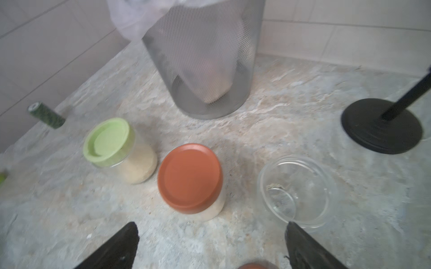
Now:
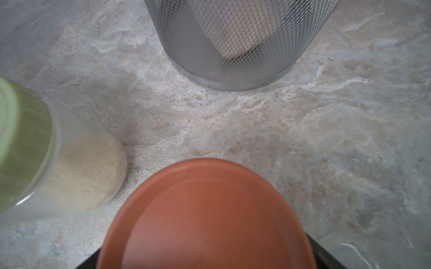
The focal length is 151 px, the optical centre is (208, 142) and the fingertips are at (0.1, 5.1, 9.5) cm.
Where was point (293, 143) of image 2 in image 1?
[246, 140]
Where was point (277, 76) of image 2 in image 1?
[235, 108]
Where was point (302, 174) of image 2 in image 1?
[251, 155]
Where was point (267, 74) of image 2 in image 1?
[229, 108]
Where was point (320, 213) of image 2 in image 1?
[261, 173]
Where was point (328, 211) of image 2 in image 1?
[265, 171]
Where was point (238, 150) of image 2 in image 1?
[215, 147]
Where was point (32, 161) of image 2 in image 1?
[128, 148]
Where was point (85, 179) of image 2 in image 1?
[138, 164]
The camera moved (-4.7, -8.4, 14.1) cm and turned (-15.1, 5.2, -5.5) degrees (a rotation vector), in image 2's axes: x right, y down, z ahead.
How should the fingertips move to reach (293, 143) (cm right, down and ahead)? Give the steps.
Match in image 1: (246, 140)
Lens distortion: small
Corrected for the turn = (246, 140) rotated by (15.1, -5.2, 5.5) degrees = (235, 103)
Parallax in x = 235 − 293 = -58 px
Pixels from centre = 235 − 208 = 27 px
Depth = (focal length × move right − pixels from centre × move ahead) ÷ parallax = (151 × (-4.7) − 27 × 14.1) ÷ (-58) = (-709.7 − 380.7) ÷ (-58) = -1090.4 ÷ (-58) = 18.8 cm
Right of the camera = (x − centre x) × depth ÷ focal length = (293 − 208) × 18.8 ÷ 151 = 10.6 cm
Down from the camera = (y − centre y) × depth ÷ focal length = (143 − 142) × 18.8 ÷ 151 = 0.1 cm
From the fingertips = (right, down, depth) − fingertips = (10.6, 0.1, 18.8) − (0.1, 5.1, 9.5) = (10.5, -5.0, 9.3) cm
Between the fingers? no
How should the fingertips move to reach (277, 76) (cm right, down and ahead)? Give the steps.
Match in image 1: (235, 108)
Lens distortion: small
Corrected for the turn = (235, 108) rotated by (15.1, -5.2, 5.5) degrees = (228, 66)
Parallax in x = 228 − 277 = -49 px
Pixels from centre = 228 − 208 = 20 px
Depth = (focal length × move right − pixels from centre × move ahead) ÷ parallax = (151 × (-4.7) − 20 × 14.1) ÷ (-49) = (-709.7 − 282) ÷ (-49) = -991.7 ÷ (-49) = 20.2 cm
Right of the camera ≈ 9.2 cm
Down from the camera ≈ -8.2 cm
From the fingertips = (right, down, depth) − fingertips = (9.2, -8.2, 20.2) − (0.1, 5.1, 9.5) = (9.1, -13.3, 10.7) cm
Between the fingers? no
